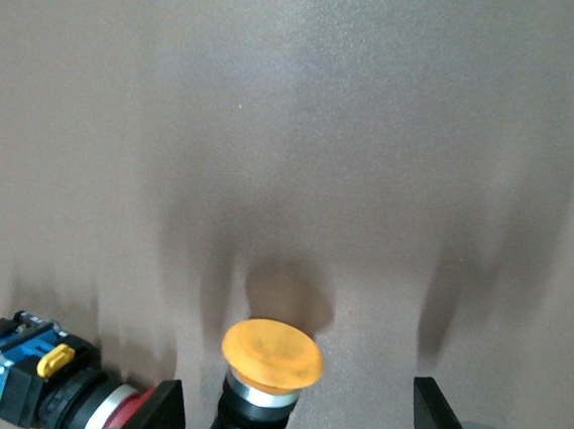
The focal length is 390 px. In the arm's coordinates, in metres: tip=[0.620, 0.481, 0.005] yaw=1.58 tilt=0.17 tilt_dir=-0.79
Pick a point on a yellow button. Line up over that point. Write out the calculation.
Yellow button: pixel (268, 362)
Spot straight below the gripper: (299, 385)
Error right in the picture ≈ -0.005 m
Error up in the picture ≈ 0.026 m
Picture right, in the arm's axes = (cos(yaw), sin(yaw)) = (cos(1.58), sin(1.58)) = (-0.009, 1.000)
Picture up, in the arm's axes = (-sin(yaw), cos(yaw)) = (-1.000, -0.009)
Move = error right × picture right + error up × picture up = -0.005 × (-0.009, 1.000) + 0.026 × (-1.000, -0.009) = (-0.026, -0.005) m
Goal = tip + move = (0.620, 0.481) + (-0.026, -0.005) = (0.594, 0.476) m
Length of the move = √((-0.026)² + (-0.005)²) = 0.026 m
Lined up before moving (within 0.02 m)? 0.026 ≥ 0.02, so no
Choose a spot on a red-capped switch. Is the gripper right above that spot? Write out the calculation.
Red-capped switch: pixel (62, 388)
Spot straight below the gripper: (299, 385)
Error right in the picture ≈ -0.089 m
Error up in the picture ≈ 0.008 m
Picture right, in the arm's axes = (cos(yaw), sin(yaw)) = (cos(1.58), sin(1.58)) = (-0.009, 1.000)
Picture up, in the arm's axes = (-sin(yaw), cos(yaw)) = (-1.000, -0.009)
Move = error right × picture right + error up × picture up = -0.089 × (-0.009, 1.000) + 0.008 × (-1.000, -0.009) = (-0.007, -0.089) m
Goal = tip + move = (0.620, 0.481) + (-0.007, -0.089) = (0.613, 0.392) m
Length of the move = √((-0.007)² + (-0.089)²) = 0.089 m
Lined up (within 0.02 m)? 0.089 ≥ 0.02, so no
